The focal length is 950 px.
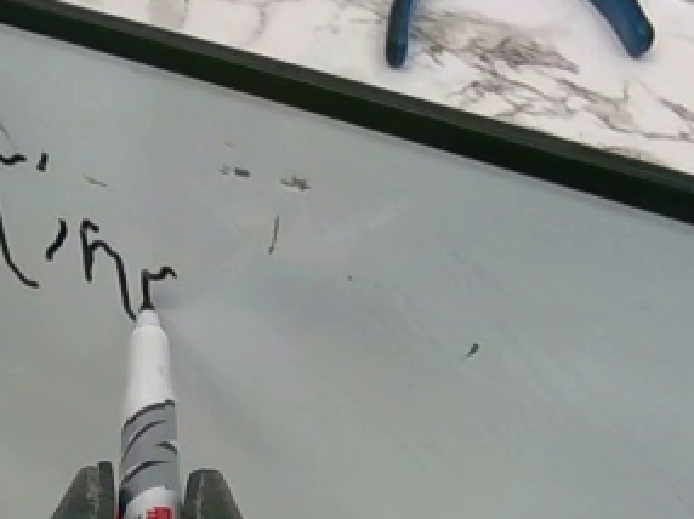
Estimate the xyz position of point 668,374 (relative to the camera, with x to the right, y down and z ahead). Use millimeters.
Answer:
(52, 19, 163)

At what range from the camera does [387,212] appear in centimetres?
16.6

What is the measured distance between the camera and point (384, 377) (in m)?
0.18

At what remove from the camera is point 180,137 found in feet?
0.57

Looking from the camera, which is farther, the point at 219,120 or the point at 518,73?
the point at 518,73

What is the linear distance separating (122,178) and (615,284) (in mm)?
91

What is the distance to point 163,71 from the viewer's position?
0.17 m

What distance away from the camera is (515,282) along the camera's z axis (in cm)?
16.5

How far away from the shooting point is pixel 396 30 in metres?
0.47

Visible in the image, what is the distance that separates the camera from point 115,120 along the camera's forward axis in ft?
0.58

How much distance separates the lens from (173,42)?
16.7cm

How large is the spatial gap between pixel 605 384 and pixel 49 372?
12.4 cm

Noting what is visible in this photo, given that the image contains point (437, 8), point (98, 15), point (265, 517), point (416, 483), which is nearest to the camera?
point (98, 15)

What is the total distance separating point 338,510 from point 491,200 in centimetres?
8.2

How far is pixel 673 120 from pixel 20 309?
341 mm

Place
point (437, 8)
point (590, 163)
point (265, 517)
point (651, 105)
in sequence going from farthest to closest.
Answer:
point (437, 8) → point (651, 105) → point (265, 517) → point (590, 163)

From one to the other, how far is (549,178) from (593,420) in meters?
0.05

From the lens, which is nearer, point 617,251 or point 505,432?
point 617,251

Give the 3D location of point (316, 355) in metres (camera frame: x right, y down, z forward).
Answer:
(-0.006, 0.019, 0.186)

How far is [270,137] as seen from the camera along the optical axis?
16.7cm

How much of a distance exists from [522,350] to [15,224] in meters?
0.11

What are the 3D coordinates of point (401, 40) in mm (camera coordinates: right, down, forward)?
(24, -102, 469)

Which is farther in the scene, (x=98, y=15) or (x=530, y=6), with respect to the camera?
(x=530, y=6)
